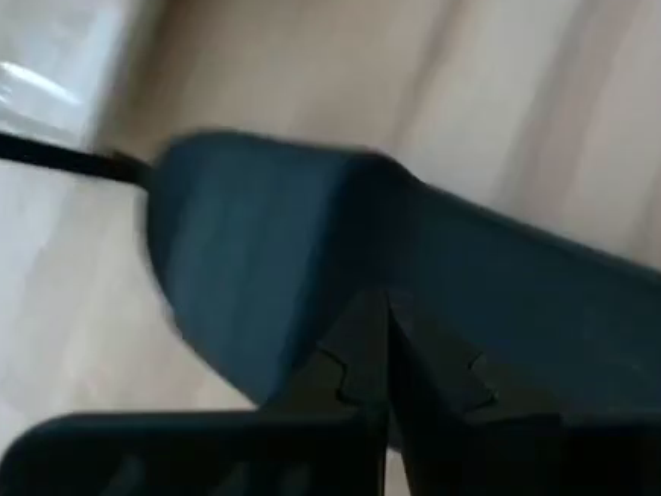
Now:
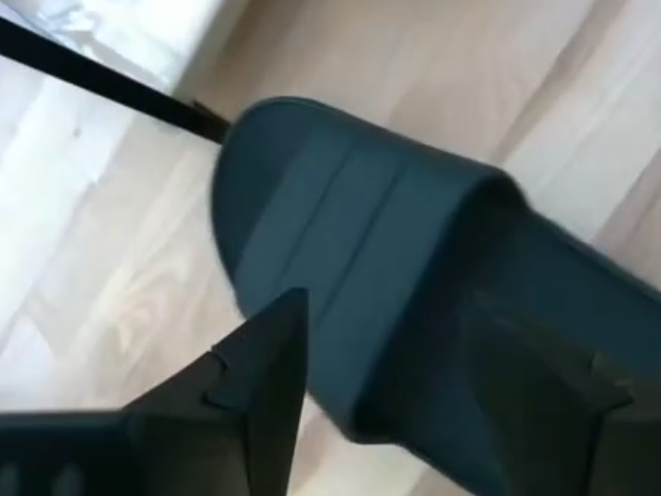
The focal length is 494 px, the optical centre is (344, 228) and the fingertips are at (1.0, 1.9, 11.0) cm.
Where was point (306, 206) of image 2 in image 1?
[214, 223]
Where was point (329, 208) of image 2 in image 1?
[234, 219]
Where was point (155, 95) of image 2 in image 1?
[74, 152]
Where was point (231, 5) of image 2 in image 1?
[133, 46]
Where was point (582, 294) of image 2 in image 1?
[479, 249]
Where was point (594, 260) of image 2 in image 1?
[485, 217]
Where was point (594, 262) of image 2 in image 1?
[485, 219]
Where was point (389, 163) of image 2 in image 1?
[279, 165]
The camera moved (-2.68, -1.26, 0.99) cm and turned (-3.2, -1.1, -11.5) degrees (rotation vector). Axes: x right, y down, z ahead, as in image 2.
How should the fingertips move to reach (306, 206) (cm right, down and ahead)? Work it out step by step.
Match in image 1: (214, 223)
Lens distortion: small
Without the rotation = (214, 223) rotated by (3.2, 1.1, 11.5) degrees = (230, 171)
Shift in x = 230 - 306 = -76 px
Pixels from centre = 230 - 344 = -114 px
Depth = (focal length × move right - pixels from centre × move ahead) / shift = (494 × (-2.68) - (-114) × 0.99) / (-76) = (-1323.92 - (-112.86)) / (-76) = -1211.06 / (-76) = 15.9 cm
Right of the camera = (x - centre x) × depth / focal length = (306 - 344) × 15.9 / 494 = -1.2 cm
Down from the camera = (y - centre y) × depth / focal length = (206 - 228) × 15.9 / 494 = -0.7 cm
Offset = (right, down, depth) - fingertips = (-1.2, -0.7, 15.9) - (1.0, 1.9, 11.0) = (-2.2, -2.6, 4.9) cm
Would closing now pinch that exact spot? no
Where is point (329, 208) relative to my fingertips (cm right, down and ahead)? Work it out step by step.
Match in image 1: (234, 219)
Lens distortion: small
Without the rotation = (234, 219) rotated by (3.2, 1.1, 11.5) degrees = (250, 171)
Shift in x = 250 - 329 = -79 px
Pixels from centre = 250 - 344 = -94 px
Depth = (focal length × move right - pixels from centre × move ahead) / shift = (494 × (-2.68) - (-94) × 0.99) / (-79) = (-1323.92 - (-93.06)) / (-79) = -1230.86 / (-79) = 15.6 cm
Right of the camera = (x - centre x) × depth / focal length = (329 - 344) × 15.6 / 494 = -0.5 cm
Down from the camera = (y - centre y) × depth / focal length = (208 - 228) × 15.6 / 494 = -0.6 cm
Offset = (right, down, depth) - fingertips = (-0.5, -0.6, 15.6) - (1.0, 1.9, 11.0) = (-1.5, -2.5, 4.6) cm
Would closing now pinch that exact spot? no
